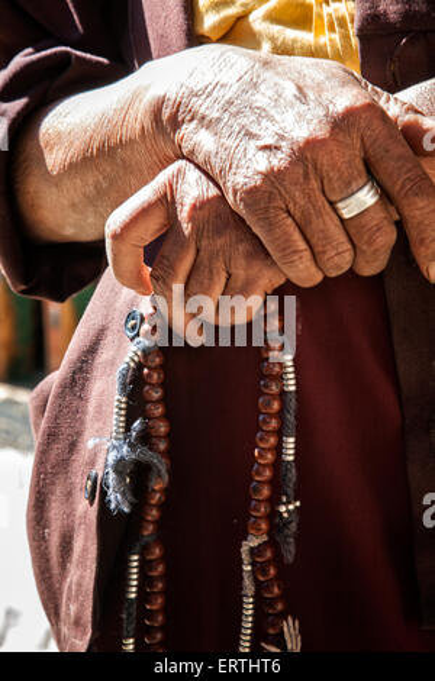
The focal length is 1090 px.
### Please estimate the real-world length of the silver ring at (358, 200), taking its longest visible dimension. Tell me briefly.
It's 0.020 m long.

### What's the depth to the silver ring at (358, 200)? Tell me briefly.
It's roughly 0.458 m from the lens.

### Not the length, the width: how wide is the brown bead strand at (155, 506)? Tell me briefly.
0.010 m wide.

